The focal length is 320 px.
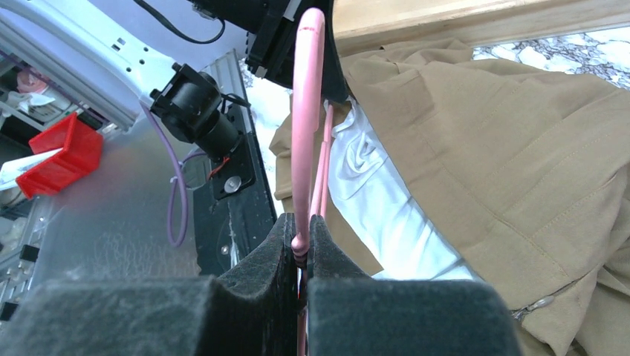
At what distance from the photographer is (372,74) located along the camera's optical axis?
0.372m

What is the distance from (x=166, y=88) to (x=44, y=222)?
1.706 feet

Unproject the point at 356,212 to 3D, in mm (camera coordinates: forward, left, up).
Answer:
(346, -43, -35)

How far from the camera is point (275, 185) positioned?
0.442 meters

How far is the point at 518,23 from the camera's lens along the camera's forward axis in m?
0.380

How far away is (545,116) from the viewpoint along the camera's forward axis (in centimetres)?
27.2

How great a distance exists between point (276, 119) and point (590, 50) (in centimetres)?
41.1

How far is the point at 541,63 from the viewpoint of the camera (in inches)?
14.63

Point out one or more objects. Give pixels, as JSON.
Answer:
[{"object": "pink hanger", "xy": [303, 147]}]

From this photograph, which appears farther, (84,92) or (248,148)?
(84,92)

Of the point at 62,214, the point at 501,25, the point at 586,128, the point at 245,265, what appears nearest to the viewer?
the point at 245,265

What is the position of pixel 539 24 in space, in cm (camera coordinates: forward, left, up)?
(37.4, -26.2, 18.3)

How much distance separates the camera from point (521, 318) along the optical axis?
0.612 feet

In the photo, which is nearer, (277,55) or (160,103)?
(277,55)

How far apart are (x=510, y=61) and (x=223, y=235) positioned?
1.349 ft

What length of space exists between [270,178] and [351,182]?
15.9 cm

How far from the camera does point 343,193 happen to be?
0.354 metres

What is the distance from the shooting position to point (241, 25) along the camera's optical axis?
23.4cm
